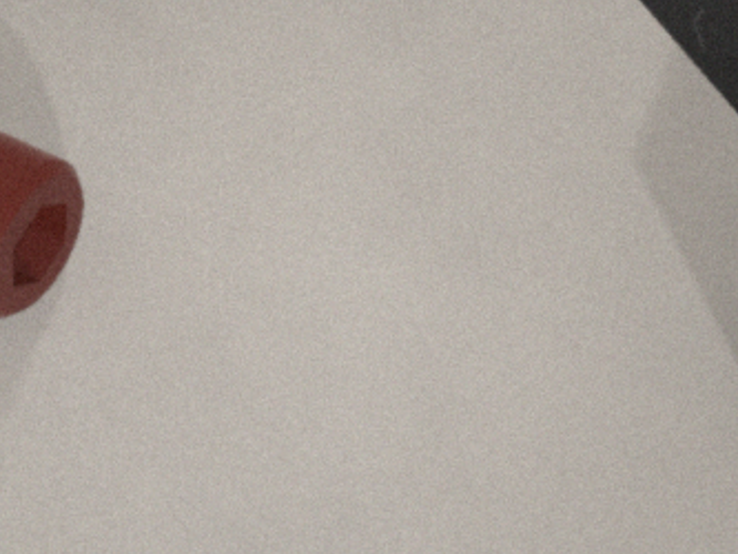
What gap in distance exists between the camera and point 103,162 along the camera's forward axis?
0.438 ft

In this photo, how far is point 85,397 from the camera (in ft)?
0.392

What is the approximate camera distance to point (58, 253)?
121 mm

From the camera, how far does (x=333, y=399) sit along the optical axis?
123 mm

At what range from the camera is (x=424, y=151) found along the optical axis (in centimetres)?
13.8

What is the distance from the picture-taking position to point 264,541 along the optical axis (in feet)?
0.376

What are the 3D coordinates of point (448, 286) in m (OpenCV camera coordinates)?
(0.012, 0.002, 0.130)

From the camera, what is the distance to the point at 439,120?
14.1cm

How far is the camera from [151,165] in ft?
0.440

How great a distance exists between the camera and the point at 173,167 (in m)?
0.134
